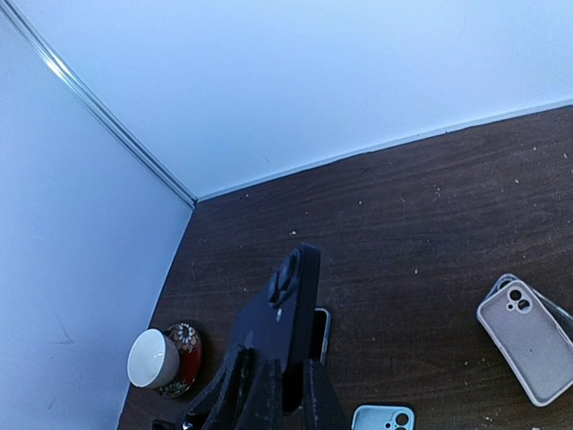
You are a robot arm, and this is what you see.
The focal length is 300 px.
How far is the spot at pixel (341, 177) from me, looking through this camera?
I'd say 611 millimetres.
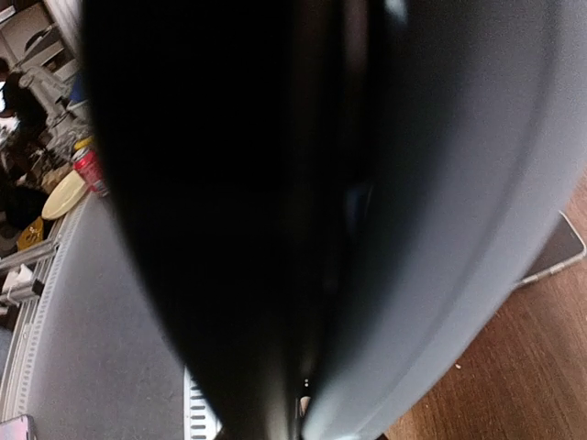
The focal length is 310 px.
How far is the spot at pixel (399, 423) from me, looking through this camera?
I'd say 226 millimetres.
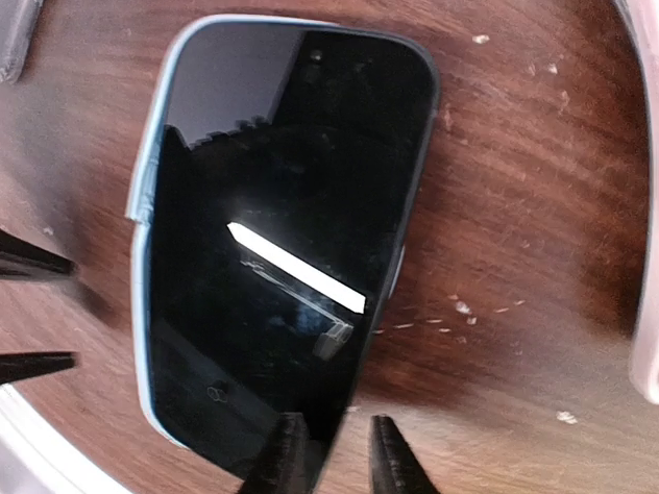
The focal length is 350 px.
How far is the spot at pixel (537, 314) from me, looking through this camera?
I'd say 90 millimetres.
